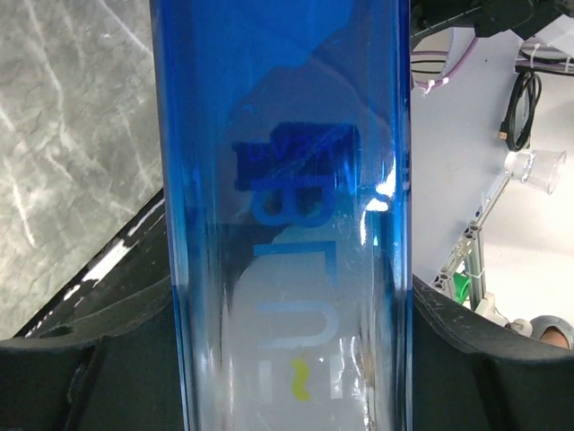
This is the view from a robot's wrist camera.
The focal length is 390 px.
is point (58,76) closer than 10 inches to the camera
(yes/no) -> yes
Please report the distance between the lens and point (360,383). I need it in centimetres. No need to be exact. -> 10 centimetres
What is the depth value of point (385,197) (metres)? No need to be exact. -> 0.09 metres
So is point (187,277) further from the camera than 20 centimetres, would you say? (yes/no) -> no
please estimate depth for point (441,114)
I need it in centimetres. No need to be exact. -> 51 centimetres
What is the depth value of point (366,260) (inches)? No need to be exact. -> 4 inches
